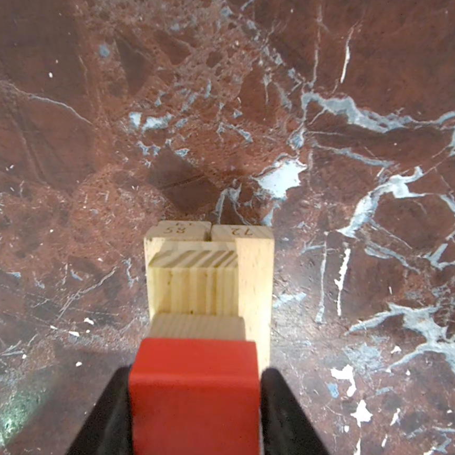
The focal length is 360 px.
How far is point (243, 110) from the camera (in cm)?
15.7
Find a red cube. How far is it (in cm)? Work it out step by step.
Pixel: (195, 380)
Edges: (132, 414), (259, 417)
Span in pixels = sqrt((259 - 132)^2 + (417 - 414)^2) = 127 px
True span ≈ 3.0 cm
Distance from the camera = focal length * true span / span in pixels = 360 * 3.0 / 127 = 8.5 cm
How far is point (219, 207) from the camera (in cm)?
16.8
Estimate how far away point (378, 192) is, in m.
0.160
